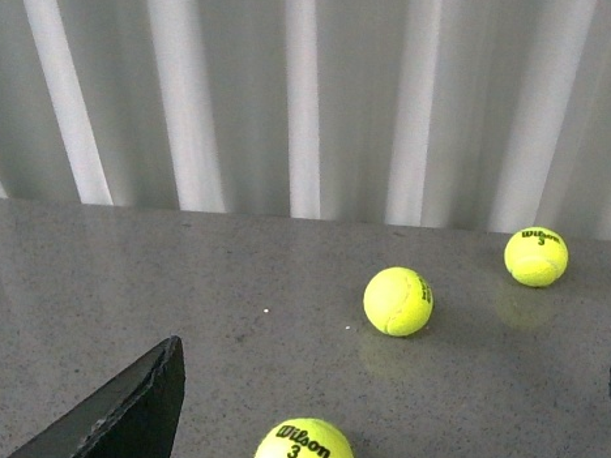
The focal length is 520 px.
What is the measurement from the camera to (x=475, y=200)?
2.299 feet

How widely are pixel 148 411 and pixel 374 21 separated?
0.591 meters

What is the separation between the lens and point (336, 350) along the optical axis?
49.3cm

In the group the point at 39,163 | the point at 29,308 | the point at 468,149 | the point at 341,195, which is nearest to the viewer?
the point at 29,308

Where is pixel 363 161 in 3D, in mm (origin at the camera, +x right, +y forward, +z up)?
(78, 692, 90)

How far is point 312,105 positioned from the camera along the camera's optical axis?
2.085ft

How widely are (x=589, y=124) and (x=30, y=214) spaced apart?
73.6 centimetres

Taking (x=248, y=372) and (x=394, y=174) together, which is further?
(x=394, y=174)

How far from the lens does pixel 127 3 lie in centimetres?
63.0

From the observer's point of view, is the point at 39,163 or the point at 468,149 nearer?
the point at 468,149

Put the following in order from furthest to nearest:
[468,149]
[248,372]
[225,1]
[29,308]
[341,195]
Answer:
[341,195] → [468,149] → [225,1] → [29,308] → [248,372]

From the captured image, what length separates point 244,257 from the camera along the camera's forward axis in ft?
2.095

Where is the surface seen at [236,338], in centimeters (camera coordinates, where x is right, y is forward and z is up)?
(-6.6, 50.7, -10.6)

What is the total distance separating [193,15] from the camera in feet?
1.970

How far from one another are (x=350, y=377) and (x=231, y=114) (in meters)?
0.376

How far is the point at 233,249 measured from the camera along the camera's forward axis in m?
0.654

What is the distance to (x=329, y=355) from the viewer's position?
0.487 metres

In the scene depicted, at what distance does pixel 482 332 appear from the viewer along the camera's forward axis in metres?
0.517

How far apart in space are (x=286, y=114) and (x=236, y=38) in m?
0.105

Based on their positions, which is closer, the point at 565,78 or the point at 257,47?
the point at 565,78

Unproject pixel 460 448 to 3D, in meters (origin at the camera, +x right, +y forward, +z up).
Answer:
(0.122, 0.395, -0.173)

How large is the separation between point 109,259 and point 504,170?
1.651 ft

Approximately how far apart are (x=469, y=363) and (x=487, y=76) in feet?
1.135
